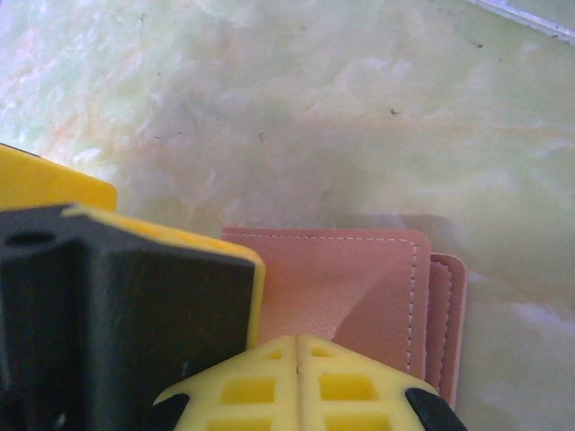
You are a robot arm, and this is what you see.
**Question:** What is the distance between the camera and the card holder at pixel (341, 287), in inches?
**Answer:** Roughly 4.0in.

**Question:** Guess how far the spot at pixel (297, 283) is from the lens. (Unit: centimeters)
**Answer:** Roughly 10.7cm.

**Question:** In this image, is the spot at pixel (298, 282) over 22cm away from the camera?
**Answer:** No.

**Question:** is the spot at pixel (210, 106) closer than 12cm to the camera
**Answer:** No.

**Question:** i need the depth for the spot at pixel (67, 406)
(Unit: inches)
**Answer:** Roughly 2.2in.

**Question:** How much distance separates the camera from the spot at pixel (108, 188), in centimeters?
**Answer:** Roughly 16.9cm.

